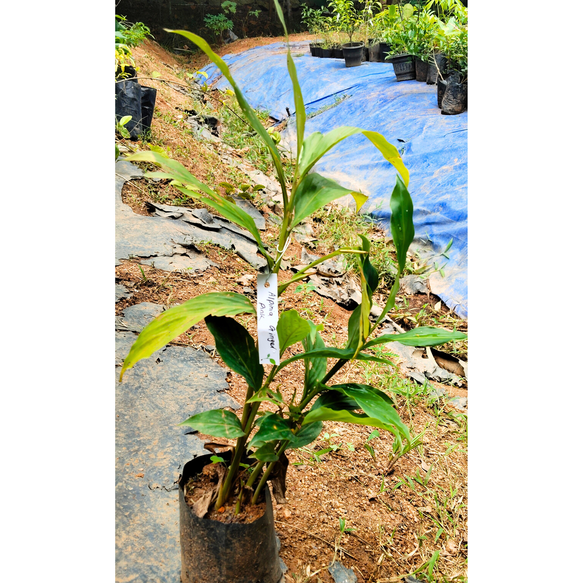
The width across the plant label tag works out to 1.1 in.
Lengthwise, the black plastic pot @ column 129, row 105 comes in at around 8.3 in.
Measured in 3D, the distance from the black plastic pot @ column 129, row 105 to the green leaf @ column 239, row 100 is 64.5 in.
